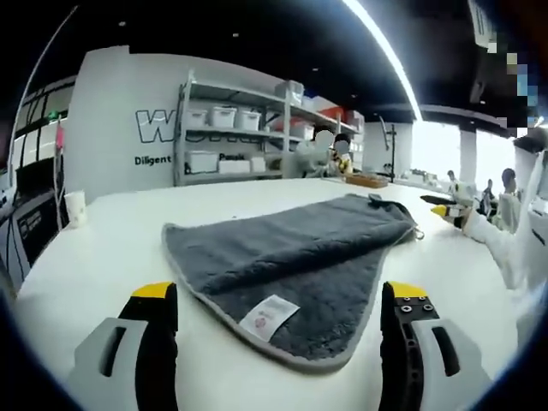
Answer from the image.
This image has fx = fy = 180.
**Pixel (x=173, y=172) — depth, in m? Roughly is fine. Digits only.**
2.21

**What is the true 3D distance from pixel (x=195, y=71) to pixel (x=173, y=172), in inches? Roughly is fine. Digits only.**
63

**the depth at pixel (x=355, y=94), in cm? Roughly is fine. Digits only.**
375

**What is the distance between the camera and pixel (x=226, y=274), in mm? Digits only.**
178

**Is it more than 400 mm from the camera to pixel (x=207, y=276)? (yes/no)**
No.

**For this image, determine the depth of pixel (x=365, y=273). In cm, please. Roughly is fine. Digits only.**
21

